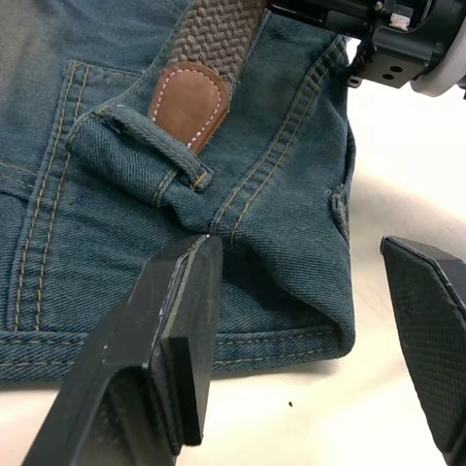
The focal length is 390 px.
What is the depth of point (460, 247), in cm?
24.6
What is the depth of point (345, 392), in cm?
15.1
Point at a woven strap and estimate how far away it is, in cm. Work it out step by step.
Pixel: (216, 36)
Edges: (181, 21), (249, 48)
Span in pixels = √((249 - 181)² + (48 - 21)²) = 73 px
True span ≈ 3.1 cm
Distance from the camera = focal length × true span / span in pixels = 390 × 3.1 / 73 = 16.6 cm
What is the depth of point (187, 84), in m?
0.166
